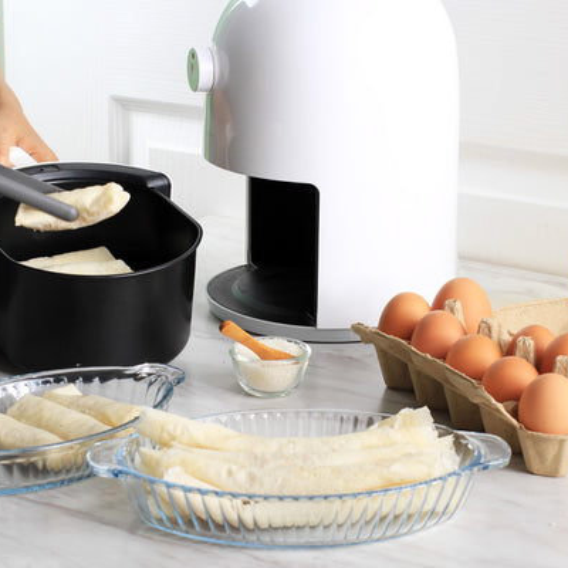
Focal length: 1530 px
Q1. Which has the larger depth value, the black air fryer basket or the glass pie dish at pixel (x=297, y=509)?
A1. The black air fryer basket

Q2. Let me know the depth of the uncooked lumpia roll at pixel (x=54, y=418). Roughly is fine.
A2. About 113cm

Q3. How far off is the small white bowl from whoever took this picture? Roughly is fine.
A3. About 125cm

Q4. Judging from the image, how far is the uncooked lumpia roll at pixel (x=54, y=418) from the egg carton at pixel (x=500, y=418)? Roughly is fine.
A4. About 33cm

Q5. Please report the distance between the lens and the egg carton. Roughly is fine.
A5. About 113cm

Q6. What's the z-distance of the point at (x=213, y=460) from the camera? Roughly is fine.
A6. About 103cm

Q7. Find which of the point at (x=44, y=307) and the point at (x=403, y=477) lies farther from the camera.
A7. The point at (x=44, y=307)

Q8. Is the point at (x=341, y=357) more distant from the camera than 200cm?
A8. No

